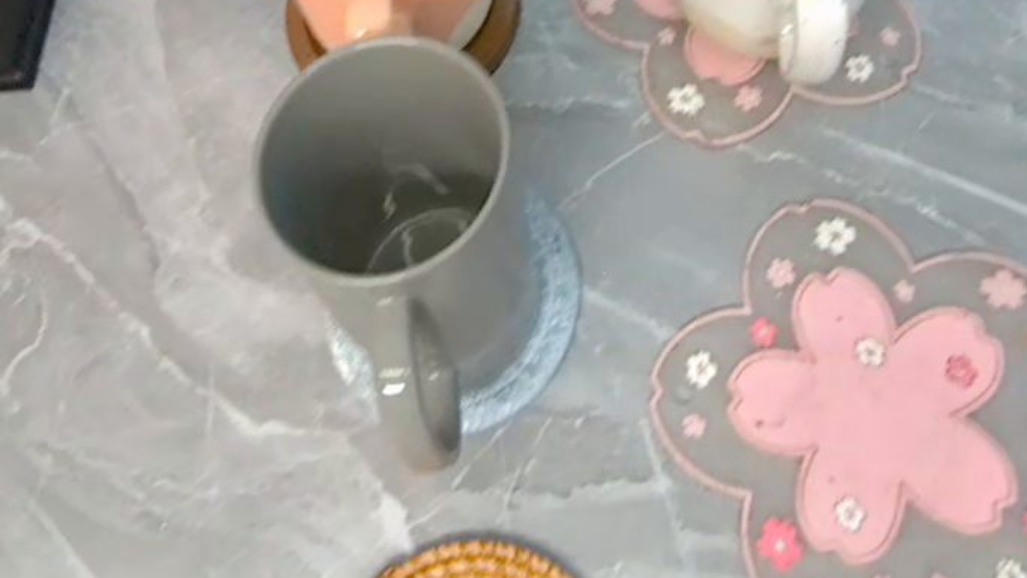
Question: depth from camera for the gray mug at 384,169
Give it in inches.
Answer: 14.3in

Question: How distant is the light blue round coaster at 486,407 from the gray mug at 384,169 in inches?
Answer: 3.7in

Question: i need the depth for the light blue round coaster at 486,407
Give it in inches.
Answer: 15.2in

